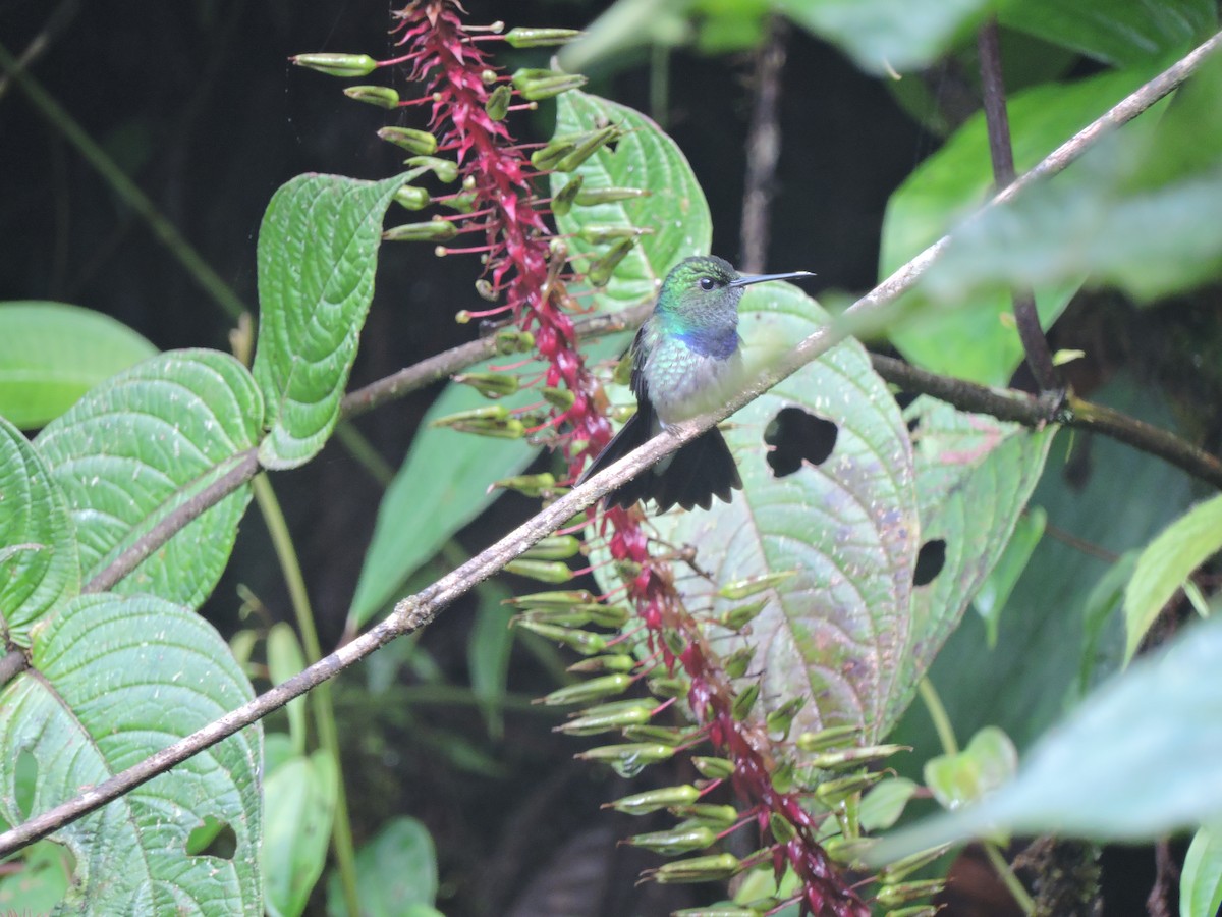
The distance from the camera to the hummingbird near column 684, row 385 comes out to 466 mm.
The thin twig near column 1006, row 179 lies at a distance from the hummingbird near column 684, row 385 of about 106 mm.
The real-world width of the hummingbird near column 684, row 385 is close to 30 mm.
